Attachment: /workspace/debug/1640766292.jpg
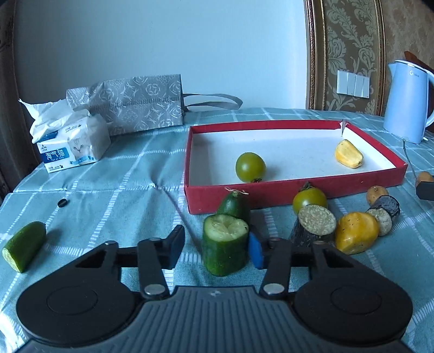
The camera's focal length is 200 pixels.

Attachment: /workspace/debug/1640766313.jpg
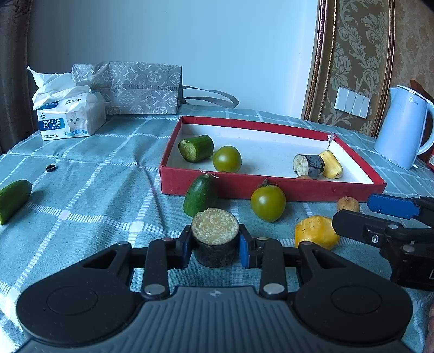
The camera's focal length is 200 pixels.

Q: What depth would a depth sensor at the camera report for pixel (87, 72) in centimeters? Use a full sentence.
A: The range from the camera to pixel (87, 72) is 36.8 centimetres.
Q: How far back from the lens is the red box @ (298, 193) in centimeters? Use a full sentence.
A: From the viewpoint of this photo, the red box @ (298, 193) is 21.8 centimetres away.
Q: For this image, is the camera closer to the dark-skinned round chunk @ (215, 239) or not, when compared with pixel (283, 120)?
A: yes
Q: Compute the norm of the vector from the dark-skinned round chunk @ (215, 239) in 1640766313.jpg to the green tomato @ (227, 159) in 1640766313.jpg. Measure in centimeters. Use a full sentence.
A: The actual distance between the dark-skinned round chunk @ (215, 239) in 1640766313.jpg and the green tomato @ (227, 159) in 1640766313.jpg is close to 13.1 centimetres.
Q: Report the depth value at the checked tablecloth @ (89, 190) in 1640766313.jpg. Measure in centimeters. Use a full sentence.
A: The checked tablecloth @ (89, 190) in 1640766313.jpg appears at a camera distance of 20.7 centimetres.
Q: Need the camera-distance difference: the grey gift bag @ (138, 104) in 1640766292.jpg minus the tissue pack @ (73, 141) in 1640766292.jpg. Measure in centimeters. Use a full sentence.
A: The range offset of the grey gift bag @ (138, 104) in 1640766292.jpg beyond the tissue pack @ (73, 141) in 1640766292.jpg is 12.2 centimetres.
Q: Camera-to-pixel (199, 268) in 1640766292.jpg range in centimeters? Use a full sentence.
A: The picture puts pixel (199, 268) in 1640766292.jpg at a depth of 15.0 centimetres.
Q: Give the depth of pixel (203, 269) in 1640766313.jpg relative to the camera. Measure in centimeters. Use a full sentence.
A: The range from the camera to pixel (203, 269) in 1640766313.jpg is 14.6 centimetres.
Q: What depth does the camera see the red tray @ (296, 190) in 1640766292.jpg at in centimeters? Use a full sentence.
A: From the lens, the red tray @ (296, 190) in 1640766292.jpg is about 18.9 centimetres away.
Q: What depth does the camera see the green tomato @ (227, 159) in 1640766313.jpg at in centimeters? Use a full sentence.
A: In camera coordinates, the green tomato @ (227, 159) in 1640766313.jpg has a depth of 24.1 centimetres.
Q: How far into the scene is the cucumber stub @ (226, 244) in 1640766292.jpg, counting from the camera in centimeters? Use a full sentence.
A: The range from the camera to the cucumber stub @ (226, 244) in 1640766292.jpg is 13.3 centimetres.
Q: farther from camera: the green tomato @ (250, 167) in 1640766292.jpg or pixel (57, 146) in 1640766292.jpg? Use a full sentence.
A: Ranking the green tomato @ (250, 167) in 1640766292.jpg and pixel (57, 146) in 1640766292.jpg by depth, the farther comes out as pixel (57, 146) in 1640766292.jpg.
